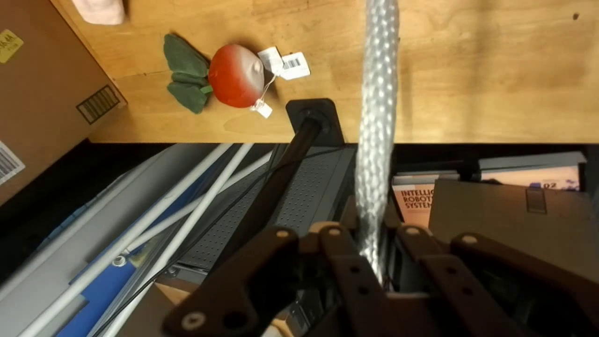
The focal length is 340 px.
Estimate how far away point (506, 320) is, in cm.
7.6
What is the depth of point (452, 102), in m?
0.419
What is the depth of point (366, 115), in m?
0.141
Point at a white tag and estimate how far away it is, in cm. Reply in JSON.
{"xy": [296, 69], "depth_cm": 47.3}
